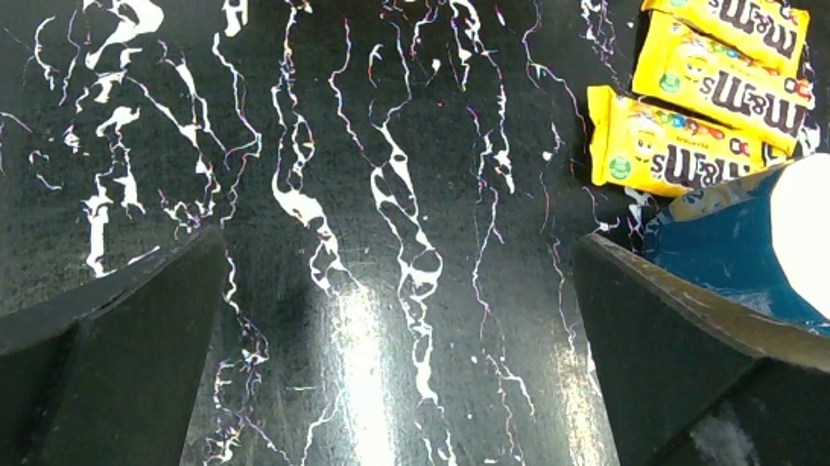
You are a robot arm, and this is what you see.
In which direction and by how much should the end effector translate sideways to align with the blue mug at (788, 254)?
0.176 m to the right.
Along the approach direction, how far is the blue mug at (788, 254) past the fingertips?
Approximately 0.063 m.
